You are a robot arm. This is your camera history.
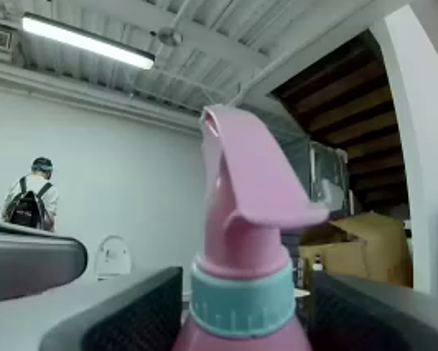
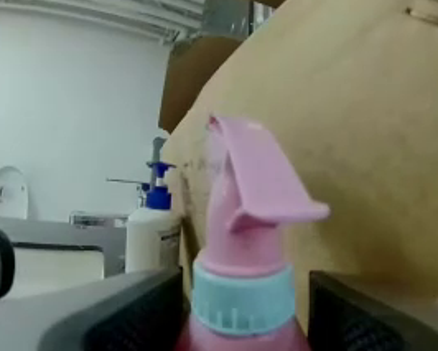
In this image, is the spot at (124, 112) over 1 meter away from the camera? yes
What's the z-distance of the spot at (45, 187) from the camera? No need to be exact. 2.0 meters
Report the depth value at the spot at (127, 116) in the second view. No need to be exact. 2.4 meters
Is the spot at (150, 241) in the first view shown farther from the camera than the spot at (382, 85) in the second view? yes
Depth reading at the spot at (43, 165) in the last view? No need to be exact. 2.0 meters
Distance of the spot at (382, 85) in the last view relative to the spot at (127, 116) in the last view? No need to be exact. 2.6 meters
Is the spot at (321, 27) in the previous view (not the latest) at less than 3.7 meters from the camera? yes
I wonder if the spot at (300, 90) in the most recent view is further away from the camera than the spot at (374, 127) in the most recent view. yes
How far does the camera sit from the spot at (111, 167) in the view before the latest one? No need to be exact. 3.0 meters
